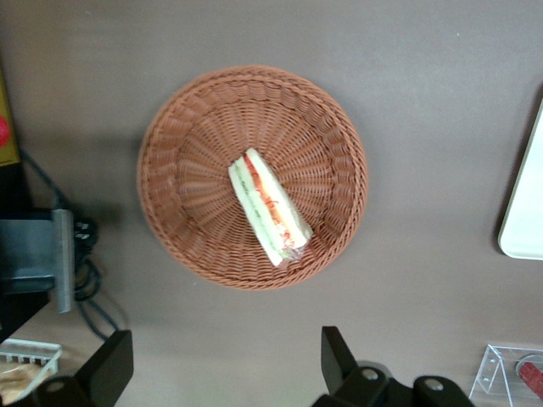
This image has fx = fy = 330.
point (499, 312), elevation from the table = 0.0 centimetres.
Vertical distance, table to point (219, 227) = 1.5 centimetres.
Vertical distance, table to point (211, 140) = 1.8 centimetres.
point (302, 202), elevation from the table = 1.7 centimetres.
